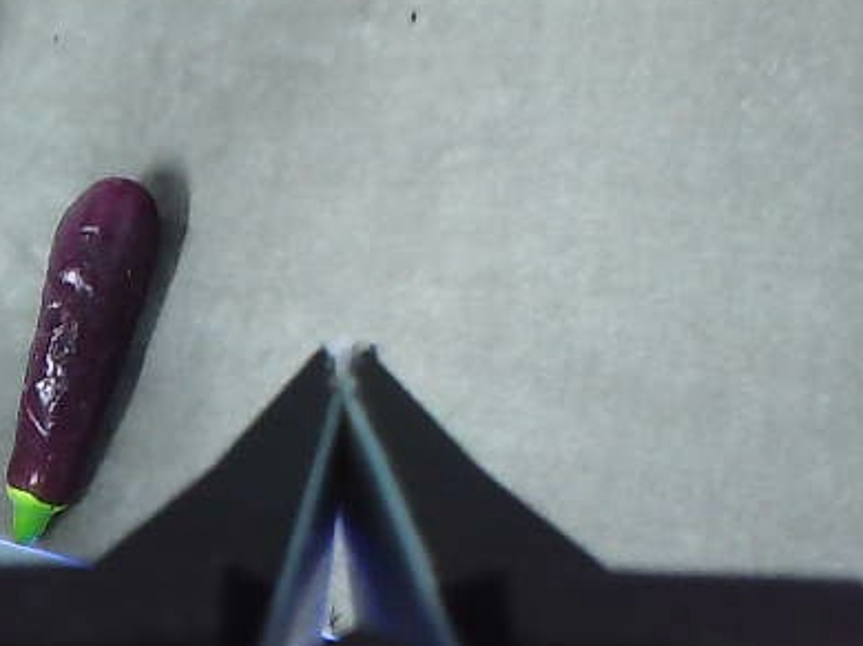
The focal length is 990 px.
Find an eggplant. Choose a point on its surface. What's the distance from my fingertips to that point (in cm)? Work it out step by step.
Where the fingertips would meet: at (350, 370), depth ≈ 13.4 cm
Eggplant: at (105, 237), depth ≈ 44.4 cm
Forward = object depth − fingertip depth = 44.4 − 13.4 = 31.0 cm
Right of the fingertips ≈ -11.0 cm
Down from the fingertips ≈ 0.1 cm
Straight-line distance = √(forward² + right² + down²) = √(31.0² + (-11.0)² + 0.1²) = 32.9 cm
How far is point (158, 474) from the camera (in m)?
0.445
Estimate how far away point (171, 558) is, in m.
0.079
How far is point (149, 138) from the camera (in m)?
0.493
